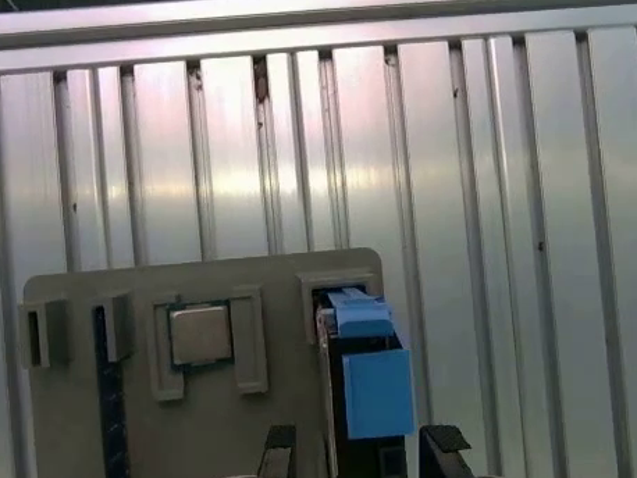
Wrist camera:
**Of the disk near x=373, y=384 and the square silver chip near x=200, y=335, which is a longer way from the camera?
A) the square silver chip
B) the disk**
A

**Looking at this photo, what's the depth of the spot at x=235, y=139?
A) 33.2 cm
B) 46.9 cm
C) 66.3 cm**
A

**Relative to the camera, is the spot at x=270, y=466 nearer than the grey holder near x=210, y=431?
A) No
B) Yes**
B

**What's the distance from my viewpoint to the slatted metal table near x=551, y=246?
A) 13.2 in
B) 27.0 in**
A

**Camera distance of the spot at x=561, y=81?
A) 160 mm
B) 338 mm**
B

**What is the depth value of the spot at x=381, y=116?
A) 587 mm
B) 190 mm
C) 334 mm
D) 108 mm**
C

